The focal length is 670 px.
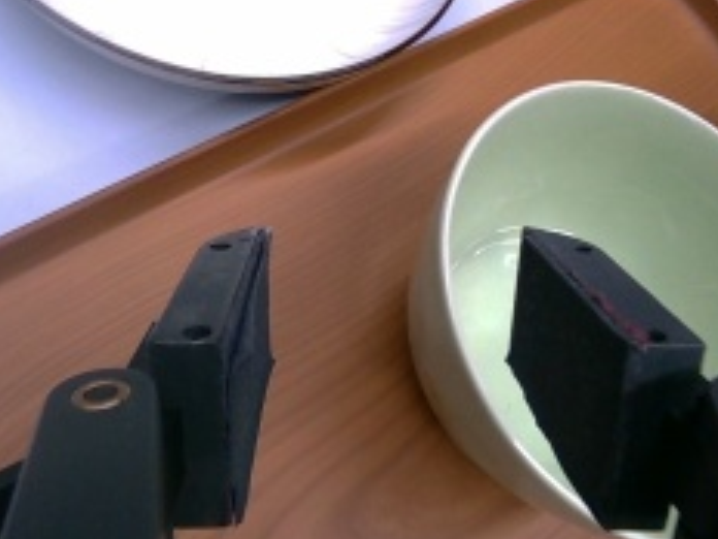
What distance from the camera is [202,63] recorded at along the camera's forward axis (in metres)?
0.214

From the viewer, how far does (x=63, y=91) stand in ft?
0.679

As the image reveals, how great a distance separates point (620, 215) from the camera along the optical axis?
0.227 m

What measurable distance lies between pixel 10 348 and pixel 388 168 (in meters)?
0.132

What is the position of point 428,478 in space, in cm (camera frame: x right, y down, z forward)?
(2.1, 6.2, 20.3)

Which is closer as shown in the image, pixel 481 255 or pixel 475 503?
pixel 475 503

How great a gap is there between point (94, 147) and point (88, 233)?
0.031m

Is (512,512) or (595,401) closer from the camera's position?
(595,401)

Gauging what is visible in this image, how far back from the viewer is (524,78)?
27.1 cm

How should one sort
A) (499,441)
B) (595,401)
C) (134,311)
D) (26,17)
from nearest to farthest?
(595,401)
(499,441)
(134,311)
(26,17)

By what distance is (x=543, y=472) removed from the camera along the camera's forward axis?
14.3 centimetres

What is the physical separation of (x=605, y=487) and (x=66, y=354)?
5.80 inches

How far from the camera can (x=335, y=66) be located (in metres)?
0.230

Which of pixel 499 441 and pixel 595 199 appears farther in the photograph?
pixel 595 199

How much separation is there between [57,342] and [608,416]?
0.150 metres

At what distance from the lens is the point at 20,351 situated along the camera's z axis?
0.578 ft

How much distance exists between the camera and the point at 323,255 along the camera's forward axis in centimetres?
21.6

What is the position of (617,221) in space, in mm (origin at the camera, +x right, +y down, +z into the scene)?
(86, -16, 228)

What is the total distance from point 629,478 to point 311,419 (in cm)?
12.8

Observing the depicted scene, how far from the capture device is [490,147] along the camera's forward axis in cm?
18.2

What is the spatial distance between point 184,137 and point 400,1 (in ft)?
0.318

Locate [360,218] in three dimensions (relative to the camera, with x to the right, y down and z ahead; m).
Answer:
(0.000, -0.017, 0.225)

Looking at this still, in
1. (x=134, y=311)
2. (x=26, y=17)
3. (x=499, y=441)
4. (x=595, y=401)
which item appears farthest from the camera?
(x=26, y=17)
